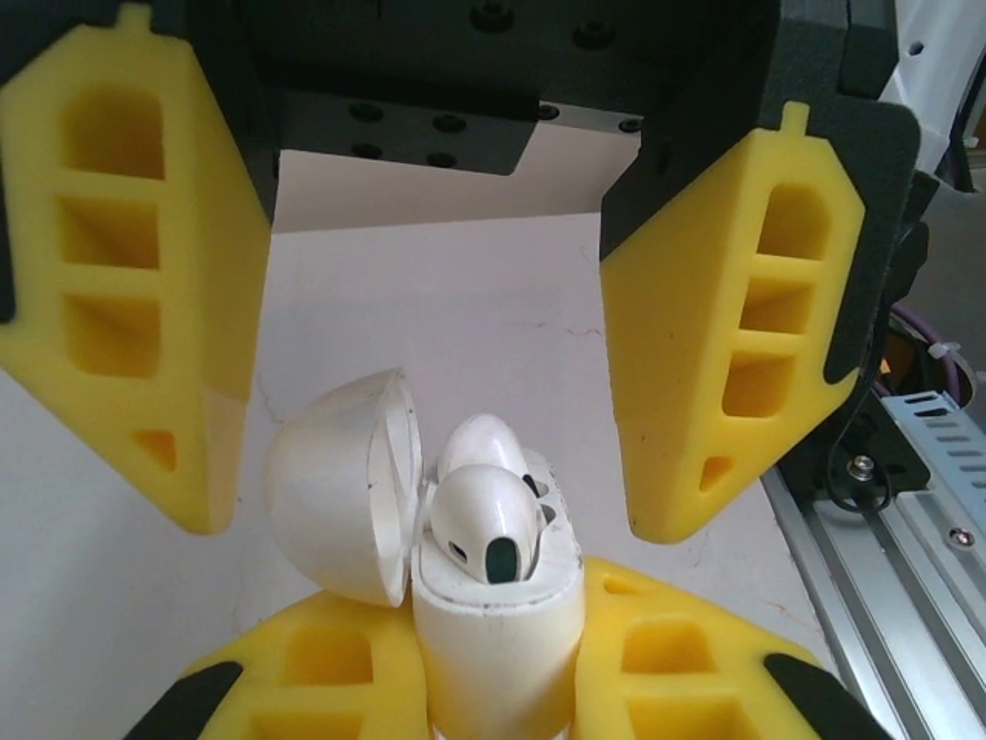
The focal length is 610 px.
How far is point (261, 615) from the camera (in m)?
0.285
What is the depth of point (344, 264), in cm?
54.3
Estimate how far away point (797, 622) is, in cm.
26.4
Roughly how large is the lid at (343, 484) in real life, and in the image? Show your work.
Real size ~ 2.6 cm
Edge pixels: (343, 387), (343, 594)
Size in the image = 594 - 387 = 207 px
